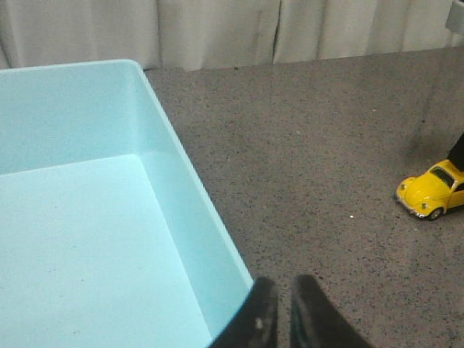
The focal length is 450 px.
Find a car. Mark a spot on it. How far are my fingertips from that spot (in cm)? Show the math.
Where the fingertips would meet: pixel (282, 330), depth ~ 11.6 cm
Car: pixel (443, 188), depth ~ 45.0 cm
Forward = object depth - fingertip depth = 45.0 - 11.6 = 33.4 cm
Right of the fingertips ~ 15.8 cm
Down from the fingertips ~ -4.6 cm
Straight-line distance = sqrt(forward**2 + right**2 + down**2) = sqrt(33.4**2 + 15.8**2 + (-4.6)**2) = 37.2 cm
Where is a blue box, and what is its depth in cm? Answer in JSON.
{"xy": [118, 273], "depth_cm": 36.2}
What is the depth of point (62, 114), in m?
0.418
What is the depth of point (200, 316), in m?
0.341
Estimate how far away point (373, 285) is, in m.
0.383
